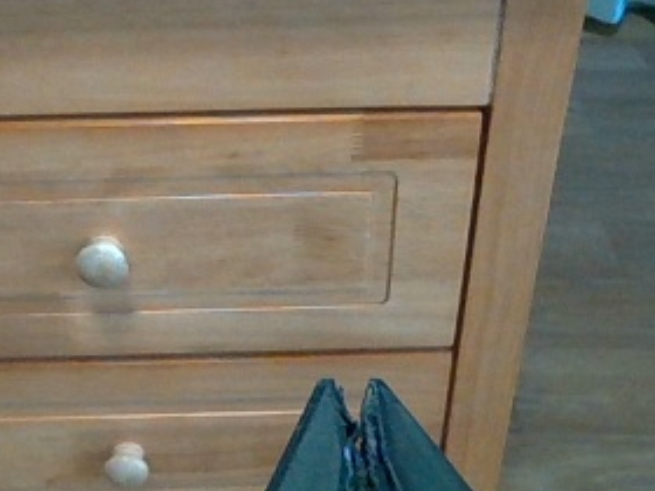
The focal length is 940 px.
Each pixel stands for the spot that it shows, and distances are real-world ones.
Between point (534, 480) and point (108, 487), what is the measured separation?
0.368 metres

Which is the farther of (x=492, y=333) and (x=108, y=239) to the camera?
(x=492, y=333)

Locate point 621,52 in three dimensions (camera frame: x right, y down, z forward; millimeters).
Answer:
(451, -299, 1459)

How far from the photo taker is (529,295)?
50.1cm

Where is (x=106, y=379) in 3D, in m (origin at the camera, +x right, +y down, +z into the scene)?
(-0.122, 0.074, 0.512)

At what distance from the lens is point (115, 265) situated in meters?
0.445

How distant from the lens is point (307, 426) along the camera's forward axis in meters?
0.090

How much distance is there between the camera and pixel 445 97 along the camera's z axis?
42.7 cm

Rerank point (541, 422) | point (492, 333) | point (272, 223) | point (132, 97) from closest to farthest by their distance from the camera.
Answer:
1. point (132, 97)
2. point (272, 223)
3. point (492, 333)
4. point (541, 422)

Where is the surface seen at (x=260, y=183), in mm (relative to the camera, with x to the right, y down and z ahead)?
(-32, -30, 444)

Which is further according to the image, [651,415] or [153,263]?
[651,415]

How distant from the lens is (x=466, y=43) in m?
0.412

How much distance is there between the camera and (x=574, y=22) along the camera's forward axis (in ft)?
1.349

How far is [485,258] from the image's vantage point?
18.98 inches

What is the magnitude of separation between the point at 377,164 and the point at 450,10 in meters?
0.081

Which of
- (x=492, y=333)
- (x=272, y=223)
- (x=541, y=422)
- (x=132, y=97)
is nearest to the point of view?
(x=132, y=97)

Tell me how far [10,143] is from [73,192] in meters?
0.038

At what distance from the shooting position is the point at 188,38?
0.398m

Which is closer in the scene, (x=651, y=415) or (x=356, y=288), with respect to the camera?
(x=356, y=288)

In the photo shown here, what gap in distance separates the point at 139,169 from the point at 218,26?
0.081 metres

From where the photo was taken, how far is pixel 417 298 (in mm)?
494

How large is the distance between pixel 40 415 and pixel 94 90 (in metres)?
0.211

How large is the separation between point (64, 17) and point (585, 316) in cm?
68.6
